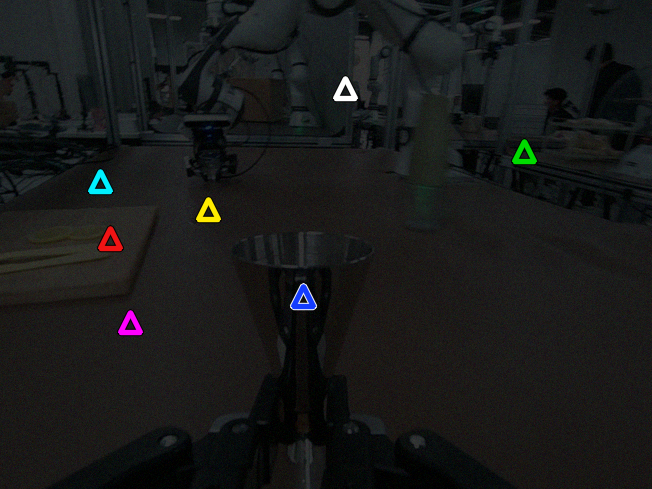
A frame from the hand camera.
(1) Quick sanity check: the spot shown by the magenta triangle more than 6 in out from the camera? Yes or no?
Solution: Yes
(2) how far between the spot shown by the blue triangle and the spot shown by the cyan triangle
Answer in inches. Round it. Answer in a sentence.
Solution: I'd say 42 in.
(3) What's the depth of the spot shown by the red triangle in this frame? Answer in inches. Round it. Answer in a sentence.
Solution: That's 22 in.
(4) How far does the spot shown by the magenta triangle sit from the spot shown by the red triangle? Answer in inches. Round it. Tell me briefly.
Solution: About 9 in.
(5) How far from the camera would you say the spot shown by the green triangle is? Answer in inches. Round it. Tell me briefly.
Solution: 85 in, roughly.
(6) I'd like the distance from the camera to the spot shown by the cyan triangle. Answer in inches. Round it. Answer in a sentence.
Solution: Its depth is about 39 in.
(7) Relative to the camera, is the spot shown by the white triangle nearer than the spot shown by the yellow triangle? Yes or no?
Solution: No
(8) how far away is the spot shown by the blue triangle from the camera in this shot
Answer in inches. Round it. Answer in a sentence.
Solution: It's about 4 in away.
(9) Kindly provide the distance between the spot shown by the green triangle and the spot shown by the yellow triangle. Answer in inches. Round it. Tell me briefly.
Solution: About 77 in.
